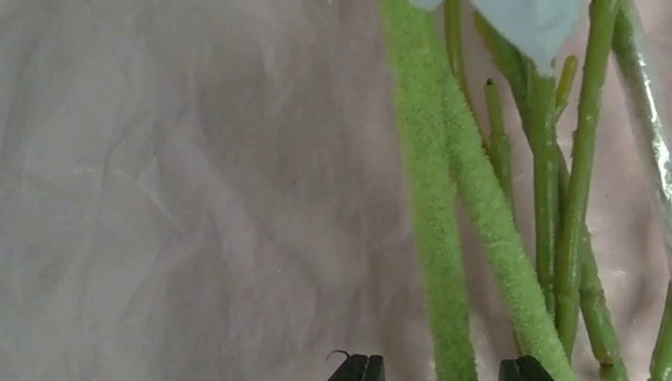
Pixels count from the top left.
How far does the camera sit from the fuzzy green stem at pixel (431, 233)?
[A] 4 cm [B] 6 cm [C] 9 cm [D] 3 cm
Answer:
[C]
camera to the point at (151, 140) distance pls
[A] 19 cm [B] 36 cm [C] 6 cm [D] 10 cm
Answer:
[D]
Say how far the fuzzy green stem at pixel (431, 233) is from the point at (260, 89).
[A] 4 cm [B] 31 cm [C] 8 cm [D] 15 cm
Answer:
[A]
